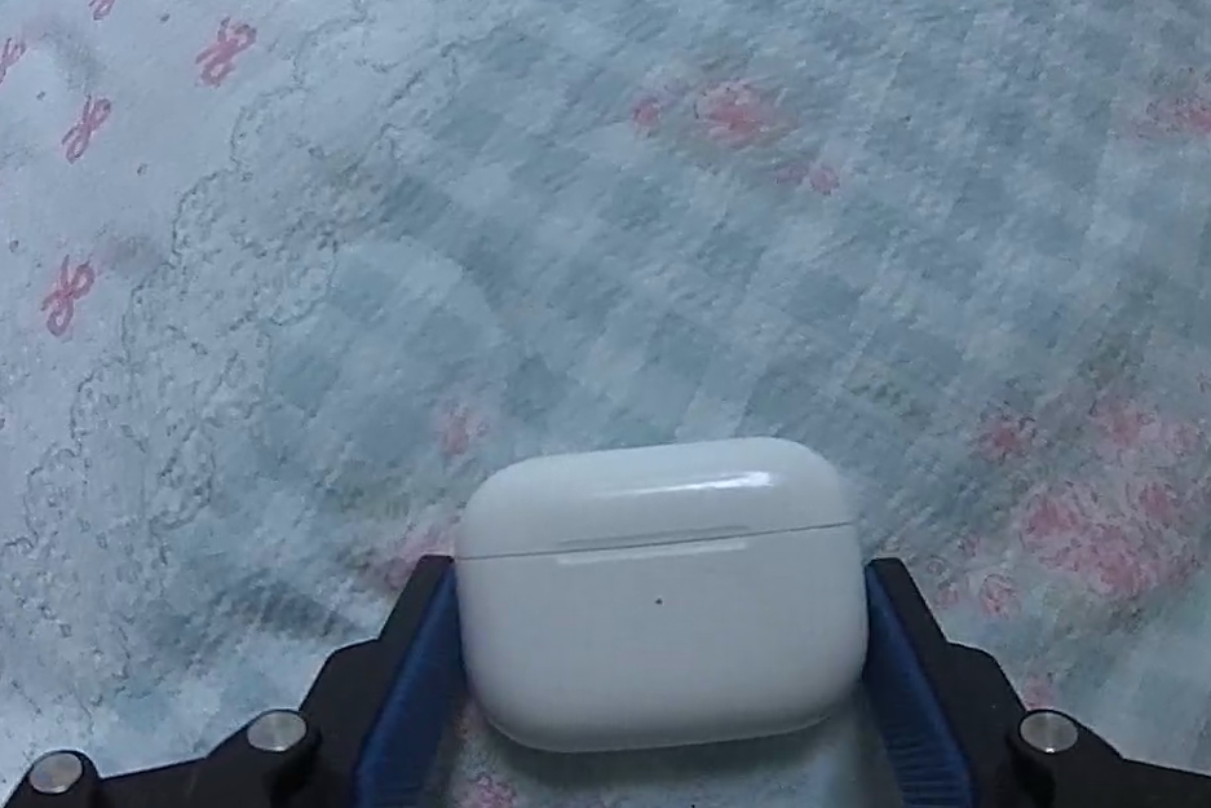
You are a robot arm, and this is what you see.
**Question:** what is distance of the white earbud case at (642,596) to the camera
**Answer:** About 9.9 centimeters from the camera.

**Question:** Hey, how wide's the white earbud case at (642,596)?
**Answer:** Approximately 5.4 centimeters.

